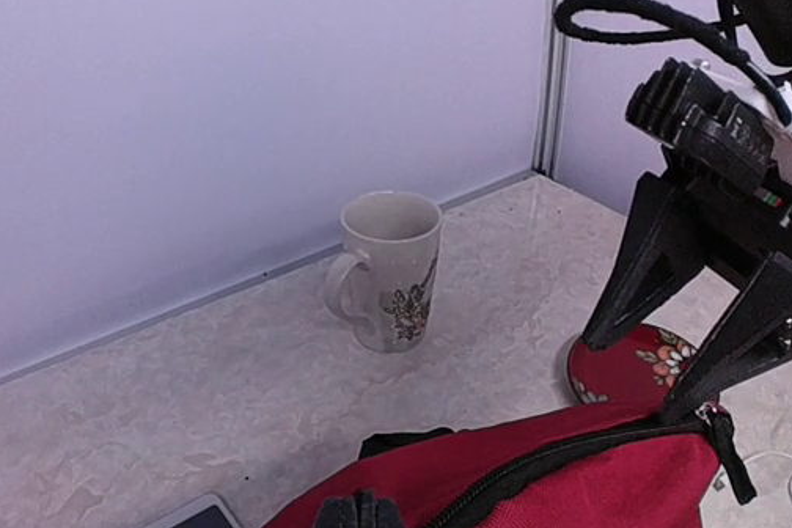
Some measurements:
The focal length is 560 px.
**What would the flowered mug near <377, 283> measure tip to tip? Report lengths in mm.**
155mm

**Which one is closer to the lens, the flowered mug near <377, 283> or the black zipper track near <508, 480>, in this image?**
the black zipper track

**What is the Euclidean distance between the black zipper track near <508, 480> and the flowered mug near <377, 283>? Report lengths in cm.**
35.1cm

